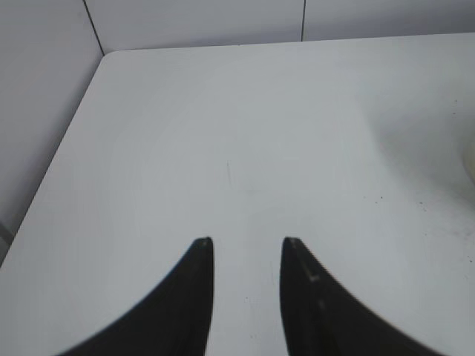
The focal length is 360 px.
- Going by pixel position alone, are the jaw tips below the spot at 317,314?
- No.
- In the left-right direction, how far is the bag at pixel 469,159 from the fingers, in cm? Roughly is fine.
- 28 centimeters to the right, more or less.
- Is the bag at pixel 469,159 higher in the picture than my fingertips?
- Yes.
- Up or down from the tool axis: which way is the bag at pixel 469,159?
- Move the gripper down.
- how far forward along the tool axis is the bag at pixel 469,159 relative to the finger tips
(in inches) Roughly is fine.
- About 13 inches, forward only.
